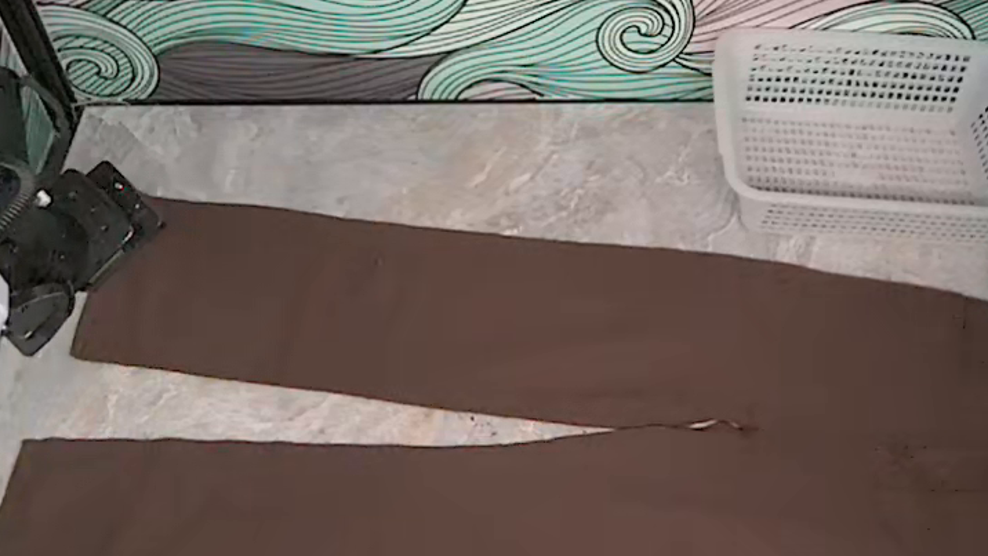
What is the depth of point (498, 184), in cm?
117.4
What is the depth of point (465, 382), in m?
0.994
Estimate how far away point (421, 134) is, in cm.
123.0
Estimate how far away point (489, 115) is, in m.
1.253
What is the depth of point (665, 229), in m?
1.129
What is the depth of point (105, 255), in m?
0.669
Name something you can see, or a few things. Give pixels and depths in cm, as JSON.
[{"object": "white plastic laundry basket", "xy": [823, 138], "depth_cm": 121.6}]
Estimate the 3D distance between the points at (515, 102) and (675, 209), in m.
0.254
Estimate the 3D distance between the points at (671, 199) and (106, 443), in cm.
65.0
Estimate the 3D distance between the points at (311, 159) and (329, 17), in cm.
17.3
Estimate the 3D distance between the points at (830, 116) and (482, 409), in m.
0.578
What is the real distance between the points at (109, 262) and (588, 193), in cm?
61.7
